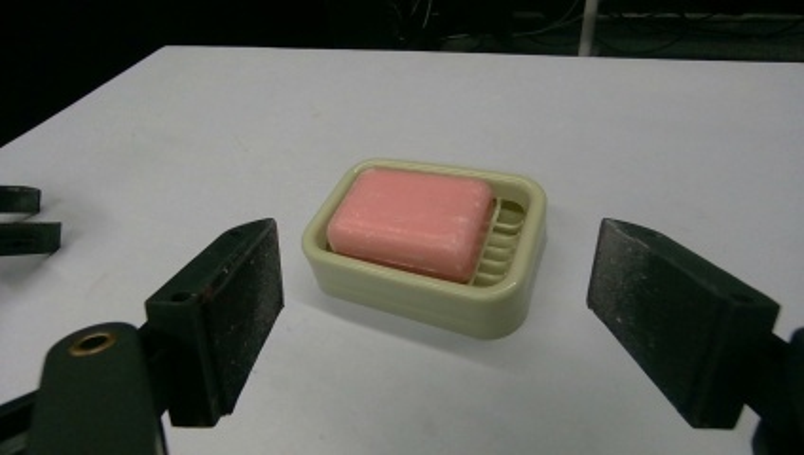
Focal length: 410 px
Of the soap dish near 478,308 and the pink soap near 408,222, the narrower object in reality is the pink soap.
Sliding the pink soap near 408,222 over to the soap dish near 478,308 would move it in the image in this vertical direction: down.
